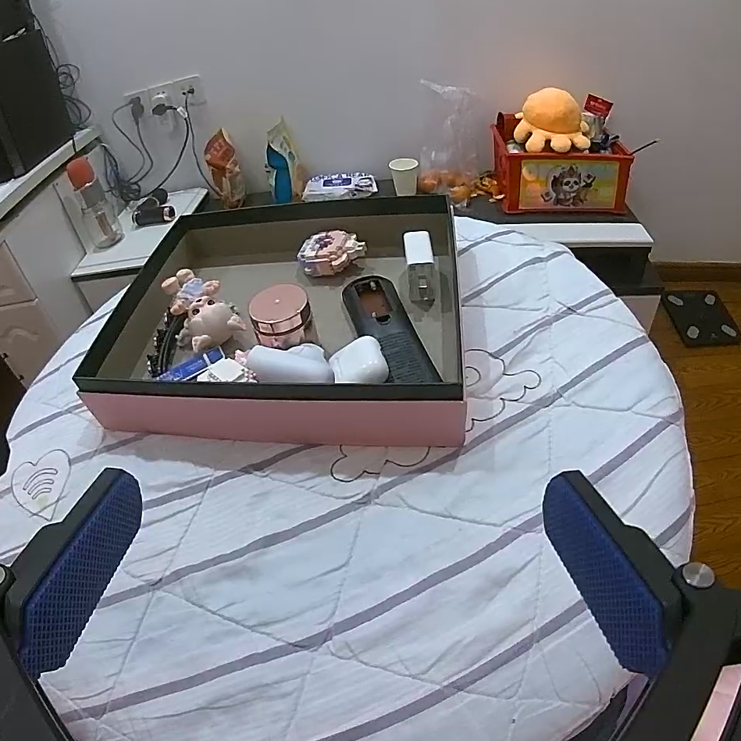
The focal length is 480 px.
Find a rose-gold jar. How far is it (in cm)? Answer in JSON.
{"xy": [280, 312], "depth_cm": 34.1}
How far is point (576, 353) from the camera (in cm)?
33.6
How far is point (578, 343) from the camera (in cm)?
34.3
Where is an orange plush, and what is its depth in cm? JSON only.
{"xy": [550, 122], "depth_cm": 95.2}
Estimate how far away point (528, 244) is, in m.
0.45
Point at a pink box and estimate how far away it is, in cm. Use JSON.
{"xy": [246, 249], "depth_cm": 49.4}
